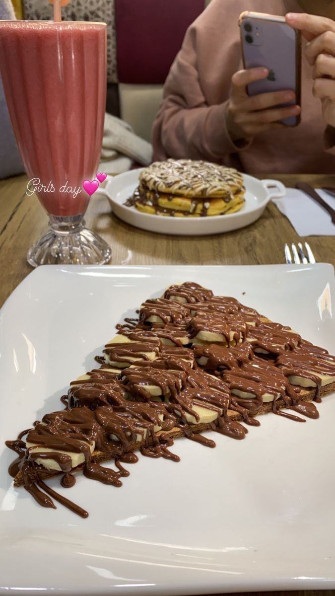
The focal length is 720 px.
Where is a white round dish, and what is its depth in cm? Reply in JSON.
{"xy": [189, 224], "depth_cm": 85.2}
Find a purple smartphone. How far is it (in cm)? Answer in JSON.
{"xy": [272, 54], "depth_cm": 90.4}
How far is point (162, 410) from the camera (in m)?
0.601
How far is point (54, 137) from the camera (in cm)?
73.1
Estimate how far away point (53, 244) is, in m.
0.806
